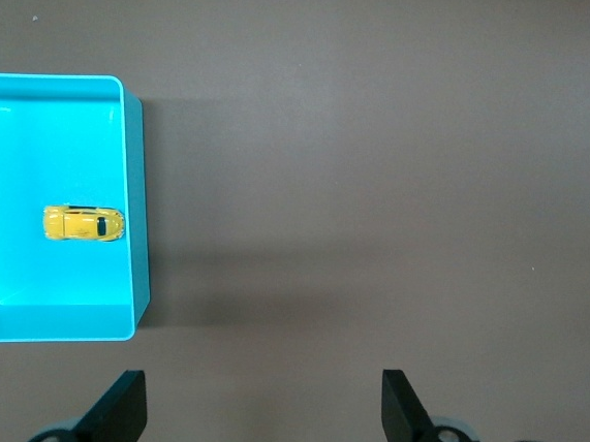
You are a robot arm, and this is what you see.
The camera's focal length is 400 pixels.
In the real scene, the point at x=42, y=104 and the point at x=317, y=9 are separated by 16 inches, point to point.
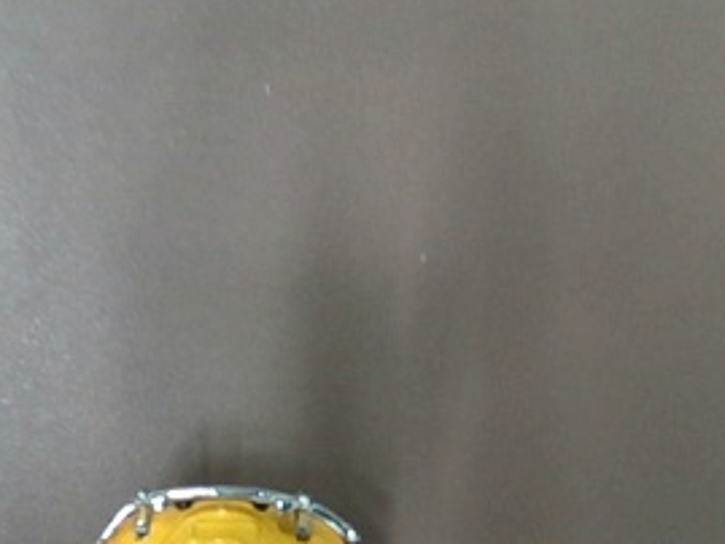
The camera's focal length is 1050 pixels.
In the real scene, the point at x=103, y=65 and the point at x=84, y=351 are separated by 2 inches, point to point.
